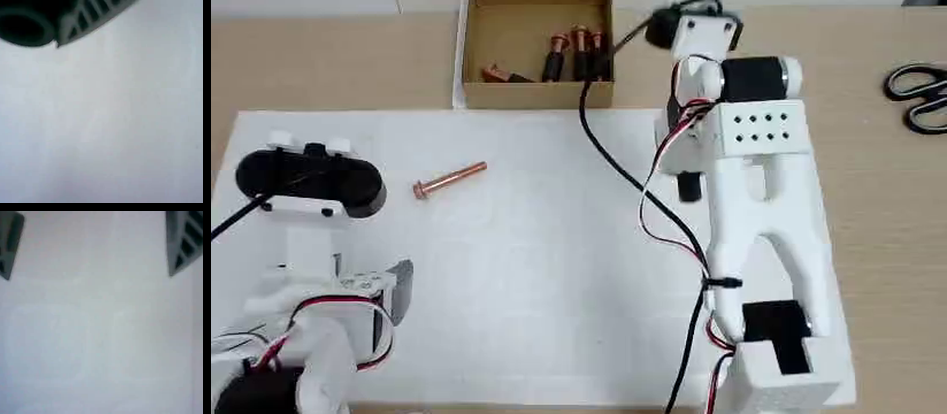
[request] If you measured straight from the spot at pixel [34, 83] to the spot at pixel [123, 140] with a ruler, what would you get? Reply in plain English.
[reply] Close to 12.9 cm.
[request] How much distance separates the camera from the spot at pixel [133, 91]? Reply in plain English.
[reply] It's about 22.4 cm away.
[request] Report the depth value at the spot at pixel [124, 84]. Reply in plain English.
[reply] Approximately 22.4 cm.
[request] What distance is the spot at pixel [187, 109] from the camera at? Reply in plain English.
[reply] It's about 22.3 cm away.
